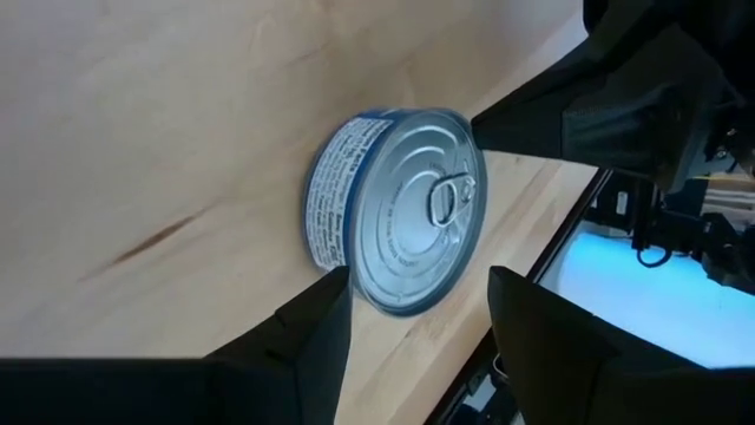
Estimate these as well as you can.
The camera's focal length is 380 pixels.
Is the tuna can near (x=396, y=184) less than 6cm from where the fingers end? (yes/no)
Yes.

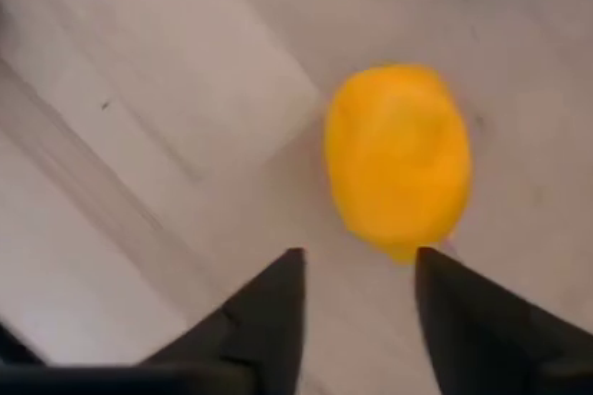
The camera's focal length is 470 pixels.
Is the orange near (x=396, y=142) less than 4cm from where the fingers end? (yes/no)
No.

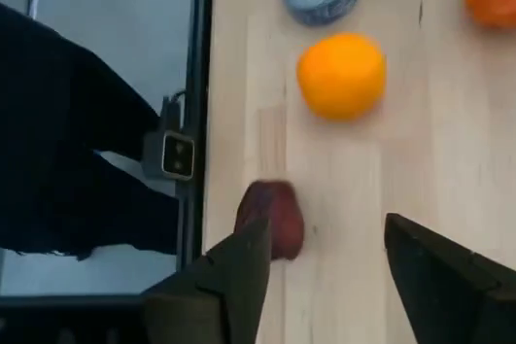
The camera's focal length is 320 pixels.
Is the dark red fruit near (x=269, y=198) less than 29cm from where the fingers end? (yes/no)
Yes.

